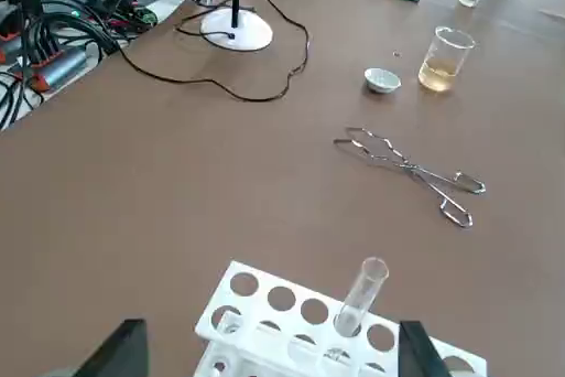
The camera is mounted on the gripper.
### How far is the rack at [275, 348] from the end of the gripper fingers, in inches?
6.8 inches

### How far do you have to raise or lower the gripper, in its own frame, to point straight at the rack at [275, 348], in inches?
down by 3.5 inches

